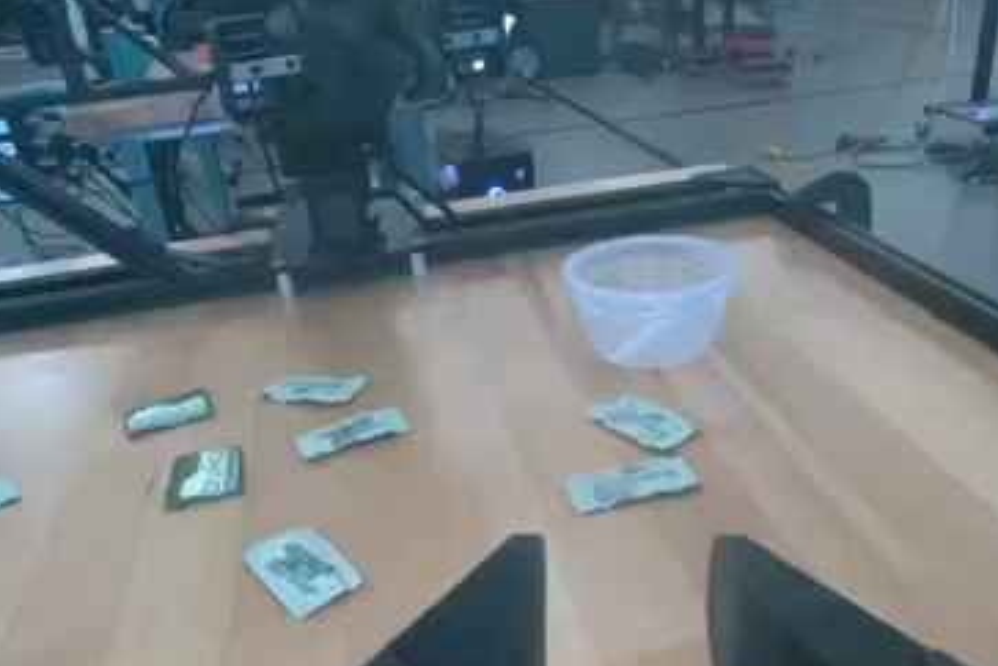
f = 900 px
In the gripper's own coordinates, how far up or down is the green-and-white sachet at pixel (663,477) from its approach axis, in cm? Move the gripper 11.5 cm down.
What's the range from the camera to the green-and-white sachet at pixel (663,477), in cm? 43.4 cm or so.
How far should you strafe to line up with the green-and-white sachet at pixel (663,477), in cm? Should be 4.4 cm to the right.
